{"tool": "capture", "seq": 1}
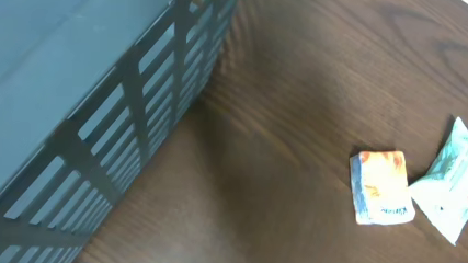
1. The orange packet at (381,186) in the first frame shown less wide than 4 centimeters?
nope
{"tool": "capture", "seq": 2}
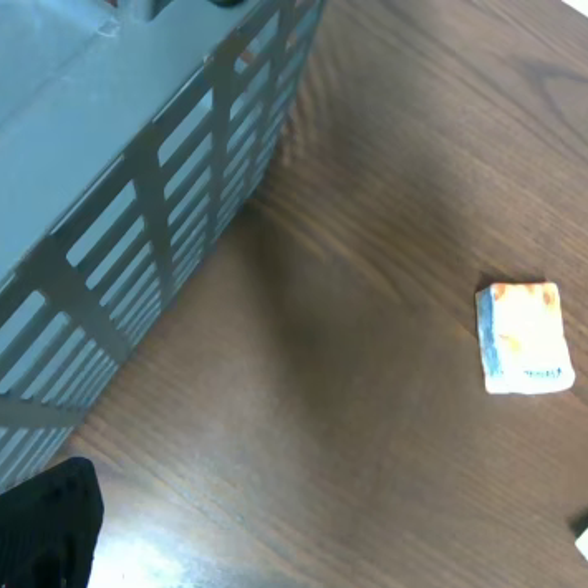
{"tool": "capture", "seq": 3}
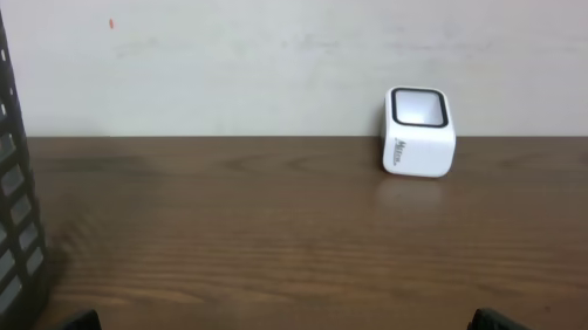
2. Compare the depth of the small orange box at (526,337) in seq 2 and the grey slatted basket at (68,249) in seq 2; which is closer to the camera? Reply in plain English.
The grey slatted basket sits closer.
